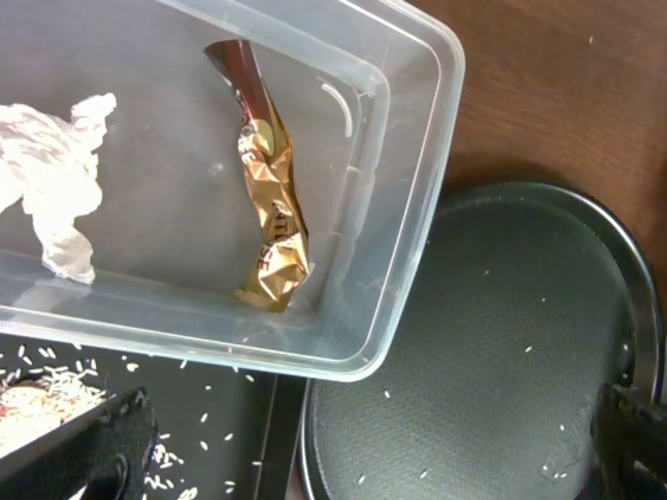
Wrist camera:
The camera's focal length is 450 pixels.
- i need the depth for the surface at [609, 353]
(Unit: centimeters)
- about 41 cm
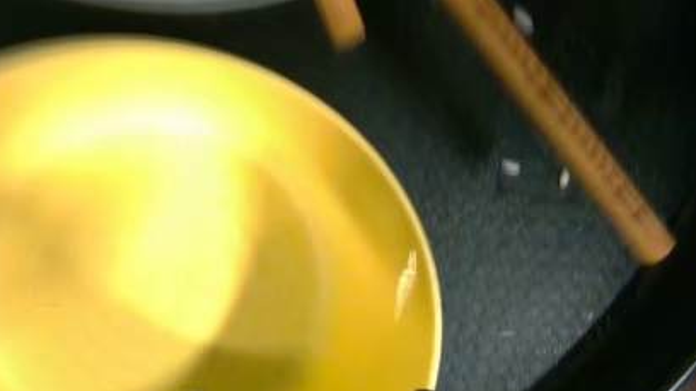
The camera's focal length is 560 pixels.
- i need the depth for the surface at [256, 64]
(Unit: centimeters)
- about 14 cm
